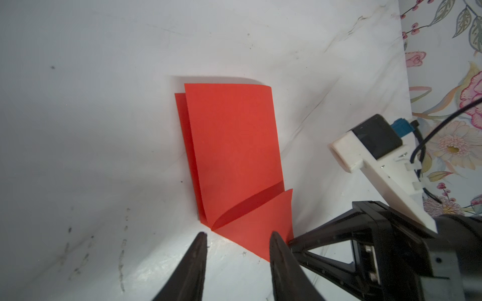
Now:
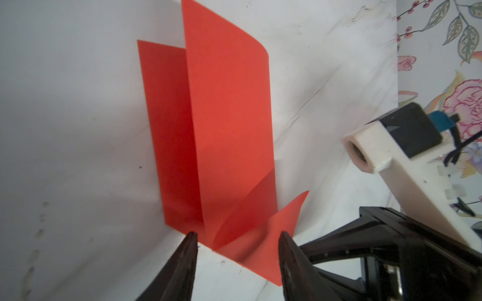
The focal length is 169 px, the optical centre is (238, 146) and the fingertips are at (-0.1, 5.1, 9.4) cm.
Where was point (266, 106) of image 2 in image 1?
[271, 126]
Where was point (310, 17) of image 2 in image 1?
[306, 42]
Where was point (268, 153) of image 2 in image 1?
[274, 164]
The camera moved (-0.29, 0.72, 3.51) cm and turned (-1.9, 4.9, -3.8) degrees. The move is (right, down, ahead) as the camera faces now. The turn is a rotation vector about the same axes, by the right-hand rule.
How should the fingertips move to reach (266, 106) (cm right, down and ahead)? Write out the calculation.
Match in image 1: (271, 126)
Lens distortion: small
Without the rotation = (271, 126) rotated by (1.9, -4.9, 3.8) degrees = (258, 122)
Shift in y = 122 − 106 = 16 px
Pixels from centre = 122 − 146 = -24 px
Depth = (focal length × move down − pixels from centre × move ahead) / shift = (169 × 0.72 − (-24) × 3.51) / 16 = (121.68 − (-84.24)) / 16 = 205.92 / 16 = 12.9 cm
Right of the camera ≈ 2.2 cm
Down from the camera ≈ -2.9 cm
From the fingertips = (right, down, depth) − fingertips = (2.2, -2.9, 12.9) − (-0.1, 5.1, 9.4) = (2.3, -8.0, 3.5) cm
Between the fingers? no
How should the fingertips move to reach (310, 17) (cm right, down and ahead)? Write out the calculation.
Match in image 1: (306, 42)
Lens distortion: small
Without the rotation = (306, 42) rotated by (1.9, -4.9, 3.8) degrees = (298, 42)
Shift in y = 42 − 17 = 25 px
Pixels from centre = 42 − 146 = -104 px
Depth = (focal length × move down − pixels from centre × move ahead) / shift = (169 × 0.72 − (-104) × 3.51) / 25 = (121.68 − (-365.04)) / 25 = 486.72 / 25 = 19.5 cm
Right of the camera ≈ 8.3 cm
Down from the camera ≈ -14.0 cm
From the fingertips = (right, down, depth) − fingertips = (8.3, -14.0, 19.5) − (-0.1, 5.1, 9.4) = (8.4, -19.1, 10.1) cm
Between the fingers? no
